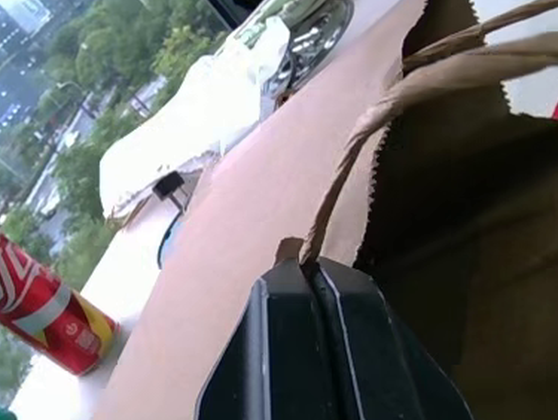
How far from the camera would you say the surface at (345, 29) is? Answer in a sentence.
=> It's about 617 millimeters away.
How far from the camera would you say the surface at (216, 405) is? Answer in a sentence.
=> It's about 64 millimeters away.
How far from the camera would you say the surface at (195, 169) is? Answer in a sentence.
=> It's about 575 millimeters away.
How far from the camera would you say the surface at (198, 91) is? Answer in a sentence.
=> It's about 623 millimeters away.
How far from the camera would you say the surface at (201, 145) is? Answer in a sentence.
=> It's about 565 millimeters away.
How far from the camera would you say the surface at (216, 121) is? Answer in a sentence.
=> It's about 571 millimeters away.
What's the distance from my viewpoint to the surface at (237, 32)? Tell me briefly.
=> Around 692 millimeters.
